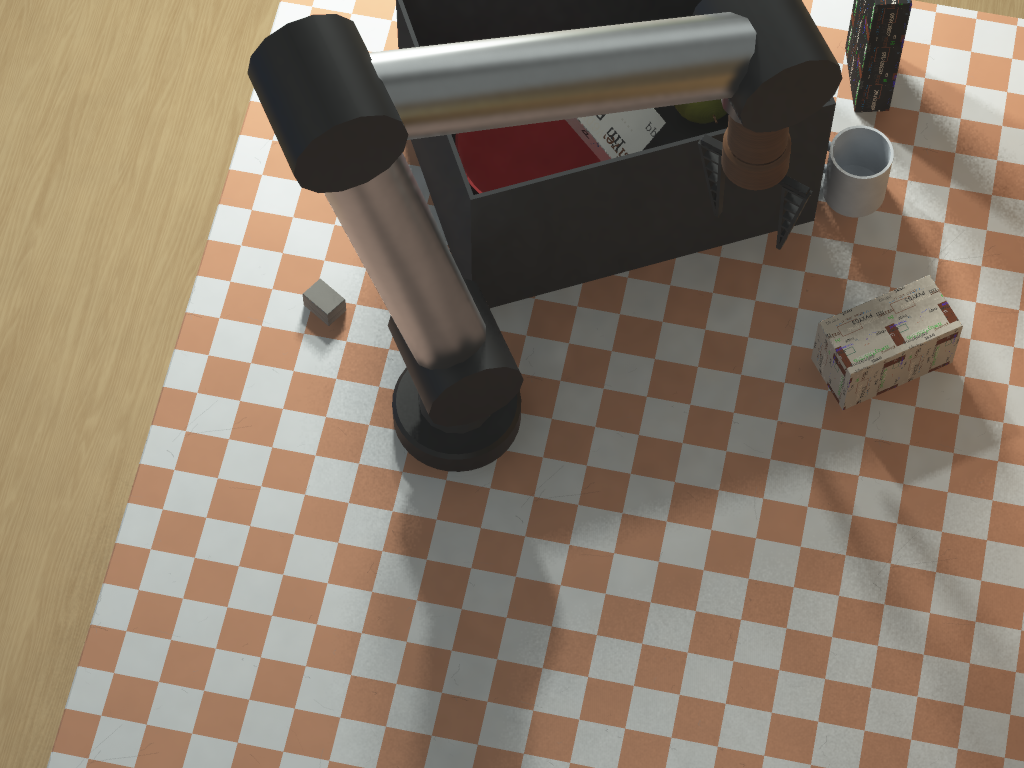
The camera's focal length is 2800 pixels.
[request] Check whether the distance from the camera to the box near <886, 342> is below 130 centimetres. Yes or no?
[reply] no
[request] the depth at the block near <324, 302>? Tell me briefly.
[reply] It's 290 centimetres away.
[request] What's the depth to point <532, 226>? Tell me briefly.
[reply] Roughly 281 centimetres from the viewpoint.
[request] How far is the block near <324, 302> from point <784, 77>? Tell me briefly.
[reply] Roughly 65 centimetres.
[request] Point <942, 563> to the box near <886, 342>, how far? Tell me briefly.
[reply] It comes to 23 centimetres.
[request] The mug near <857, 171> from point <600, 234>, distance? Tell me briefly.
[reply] Approximately 32 centimetres.
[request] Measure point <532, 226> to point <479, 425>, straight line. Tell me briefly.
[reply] My estimate is 21 centimetres.
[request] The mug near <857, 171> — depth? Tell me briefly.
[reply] Estimated at 300 centimetres.
